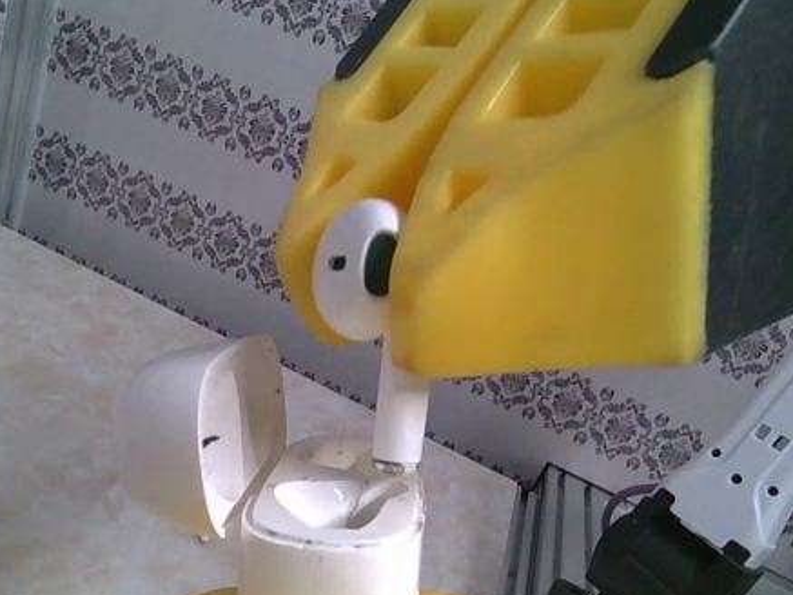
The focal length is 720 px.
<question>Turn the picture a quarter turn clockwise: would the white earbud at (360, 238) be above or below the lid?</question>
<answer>below</answer>
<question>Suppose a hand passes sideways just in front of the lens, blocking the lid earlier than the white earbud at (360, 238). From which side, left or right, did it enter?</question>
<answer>left</answer>
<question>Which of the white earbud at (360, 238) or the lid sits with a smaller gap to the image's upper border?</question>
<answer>the white earbud</answer>
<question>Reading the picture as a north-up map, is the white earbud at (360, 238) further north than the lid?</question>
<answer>yes</answer>
